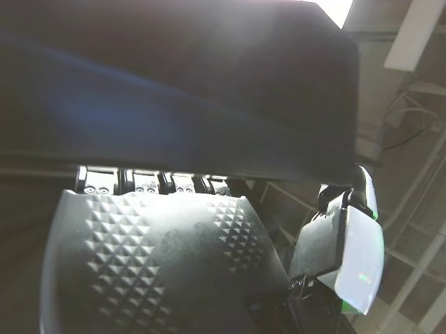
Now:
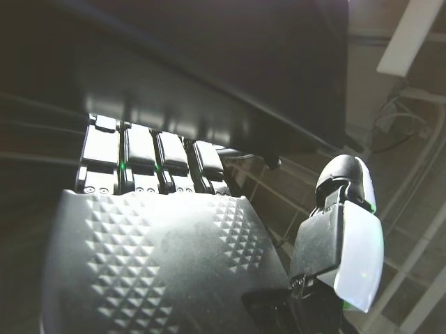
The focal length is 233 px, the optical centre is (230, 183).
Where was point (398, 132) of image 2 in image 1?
[409, 127]
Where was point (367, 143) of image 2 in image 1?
[378, 140]
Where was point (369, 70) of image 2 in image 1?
[377, 67]
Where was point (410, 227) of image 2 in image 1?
[426, 223]
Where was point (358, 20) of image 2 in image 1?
[363, 17]
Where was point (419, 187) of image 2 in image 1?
[433, 182]
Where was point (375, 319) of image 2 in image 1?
[392, 317]
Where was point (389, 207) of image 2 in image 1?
[402, 203]
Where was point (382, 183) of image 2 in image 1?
[395, 179]
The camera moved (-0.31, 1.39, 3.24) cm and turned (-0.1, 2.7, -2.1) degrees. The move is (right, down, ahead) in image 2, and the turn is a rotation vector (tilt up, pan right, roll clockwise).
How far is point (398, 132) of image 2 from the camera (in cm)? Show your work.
Match in image 1: (409, 127)
Lens distortion: small
With the camera's turn undone = (409, 127) rotated by (0.1, -2.7, 2.1) degrees = (394, 135)
Parallax in x = 394 - 398 = -4 px, too small to triangulate
Depth ~ 175.9 cm
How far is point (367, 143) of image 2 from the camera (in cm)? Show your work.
Match in image 1: (378, 140)
Lens distortion: small
With the camera's turn undone = (378, 140) rotated by (0.1, -2.7, 2.1) degrees = (364, 146)
Parallax in x = 364 - 367 = -3 px, too small to triangulate
Depth ~ 185.9 cm
